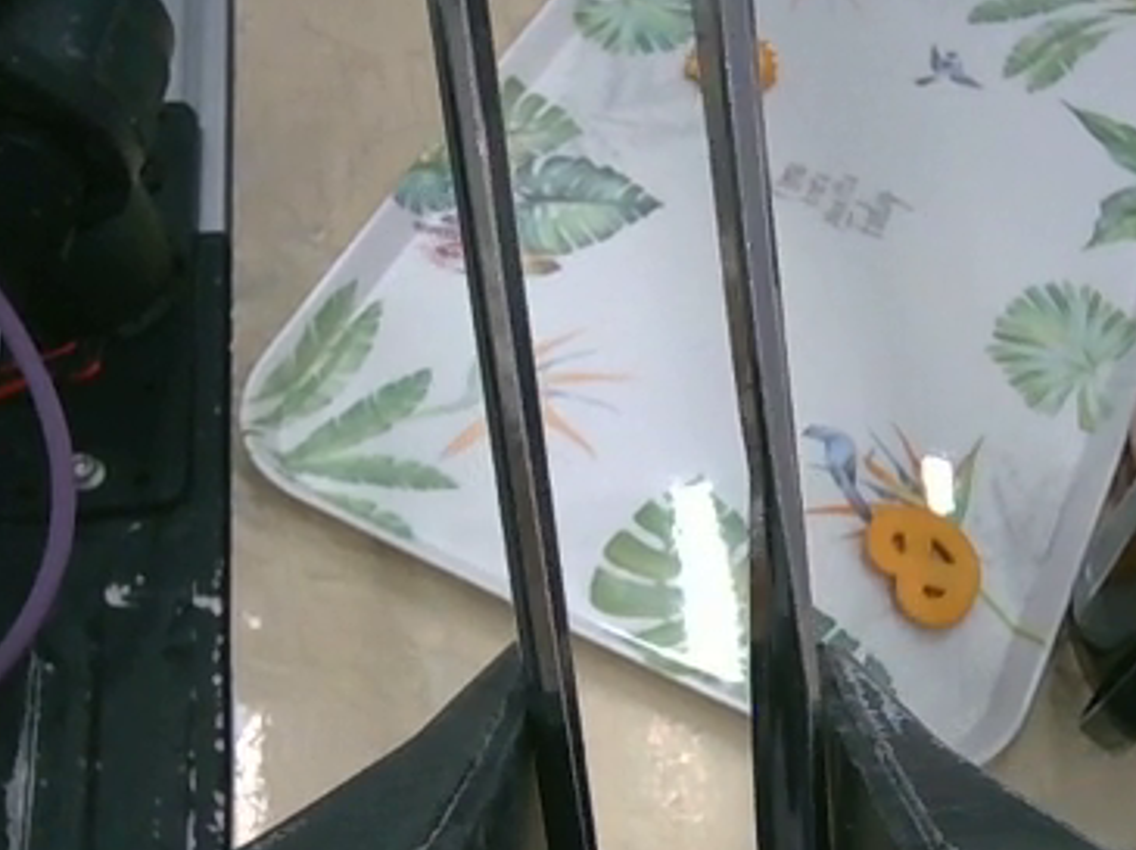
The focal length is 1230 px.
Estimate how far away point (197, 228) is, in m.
0.498
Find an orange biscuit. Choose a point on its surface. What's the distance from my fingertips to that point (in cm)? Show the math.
Where the fingertips would meet: at (685, 671), depth ≈ 14.9 cm
Orange biscuit: at (925, 558), depth ≈ 44.4 cm
Ahead = object depth - fingertip depth = 44.4 - 14.9 = 29.5 cm
Right of the fingertips ≈ 8.4 cm
Down from the fingertips ≈ -0.5 cm
Total distance = sqrt(ahead^2 + right^2 + down^2) = sqrt(29.5^2 + 8.4^2 + (-0.5)^2) = 30.7 cm
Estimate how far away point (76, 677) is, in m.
0.408
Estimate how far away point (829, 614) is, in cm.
44.0
